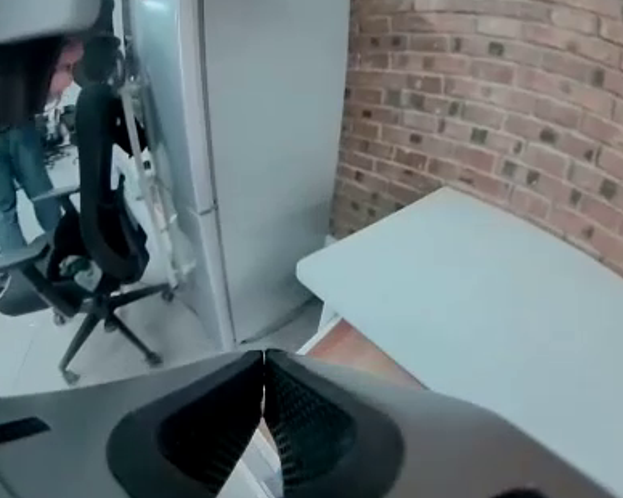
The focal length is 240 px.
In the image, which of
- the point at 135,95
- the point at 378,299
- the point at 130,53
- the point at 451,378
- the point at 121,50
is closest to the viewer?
the point at 451,378

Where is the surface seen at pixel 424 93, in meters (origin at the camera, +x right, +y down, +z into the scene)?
(0.347, -0.439, 0.610)

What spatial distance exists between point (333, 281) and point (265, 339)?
872 mm

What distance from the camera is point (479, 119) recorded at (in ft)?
1.796

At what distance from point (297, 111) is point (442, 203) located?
453 mm

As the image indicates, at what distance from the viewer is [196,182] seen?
49.1 centimetres

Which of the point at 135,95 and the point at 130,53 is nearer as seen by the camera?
the point at 130,53

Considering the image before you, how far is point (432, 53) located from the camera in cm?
53.6

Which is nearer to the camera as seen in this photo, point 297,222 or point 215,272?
point 215,272

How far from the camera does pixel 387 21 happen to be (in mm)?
557

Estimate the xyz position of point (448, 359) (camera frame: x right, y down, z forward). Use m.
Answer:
(0.156, 0.124, 0.253)

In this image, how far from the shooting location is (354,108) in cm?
78.5

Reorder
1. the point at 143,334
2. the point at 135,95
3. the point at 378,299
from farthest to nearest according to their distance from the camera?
the point at 143,334
the point at 135,95
the point at 378,299

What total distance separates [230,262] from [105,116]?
56.1cm

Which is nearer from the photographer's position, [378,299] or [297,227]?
[378,299]

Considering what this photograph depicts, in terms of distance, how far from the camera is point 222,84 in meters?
0.415

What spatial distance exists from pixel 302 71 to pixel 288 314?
1002mm

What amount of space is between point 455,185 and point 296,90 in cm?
53.1

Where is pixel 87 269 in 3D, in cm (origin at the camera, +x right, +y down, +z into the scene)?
(-68.4, 8.0, 55.8)

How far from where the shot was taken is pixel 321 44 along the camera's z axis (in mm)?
552

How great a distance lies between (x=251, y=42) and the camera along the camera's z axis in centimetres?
40.8

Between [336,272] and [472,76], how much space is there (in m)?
0.641

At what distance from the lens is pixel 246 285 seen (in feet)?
2.676
